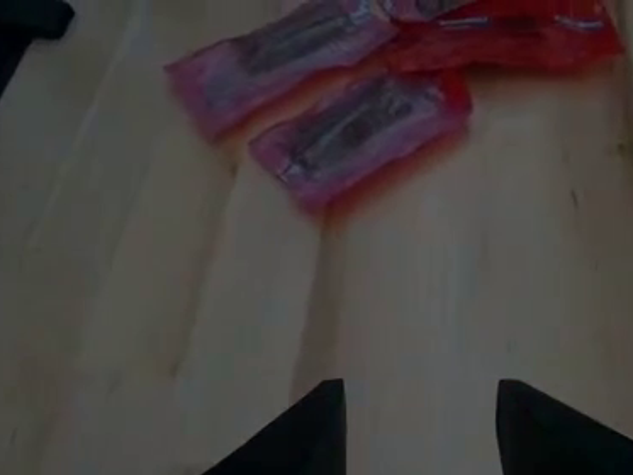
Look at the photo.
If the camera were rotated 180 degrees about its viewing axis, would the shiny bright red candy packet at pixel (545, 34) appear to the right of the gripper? no
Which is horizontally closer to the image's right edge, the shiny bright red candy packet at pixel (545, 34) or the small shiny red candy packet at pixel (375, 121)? the shiny bright red candy packet
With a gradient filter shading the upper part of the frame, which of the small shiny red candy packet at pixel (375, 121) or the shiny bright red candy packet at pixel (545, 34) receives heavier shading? the shiny bright red candy packet
